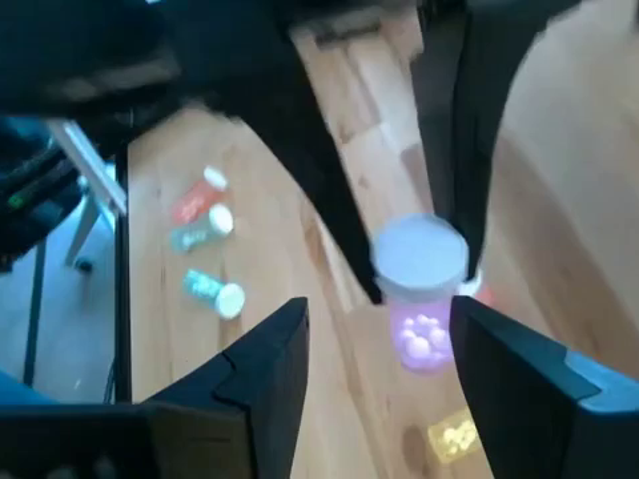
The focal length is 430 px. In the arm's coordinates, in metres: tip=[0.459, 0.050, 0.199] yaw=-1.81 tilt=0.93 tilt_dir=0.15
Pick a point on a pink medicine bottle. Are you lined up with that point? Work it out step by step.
Pink medicine bottle: pixel (421, 252)
Going straight down, the gripper lands at: (426, 341)
Offset right in the image ≈ 0.008 m
Offset up in the image ≈ 0.018 m
Image right, in the arm's axes = (cos(yaw), sin(yaw)) = (cos(-1.81), sin(-1.81)) = (-0.237, -0.972)
Image up, in the arm's axes = (-sin(yaw), cos(yaw)) = (0.972, -0.237)
Move = offset right × image right + offset up × image up = 0.008 × (-0.237, -0.972) + 0.018 × (0.972, -0.237) = (0.016, -0.012) m
Target = tip + move = (0.459, 0.050) + (0.016, -0.012) = (0.475, 0.038) m
Length of the move = √(0.016² + (-0.012)²) = 0.02000 m
Lined up (within 0.02 m)? 0.02000 ≥ 0.02, so no
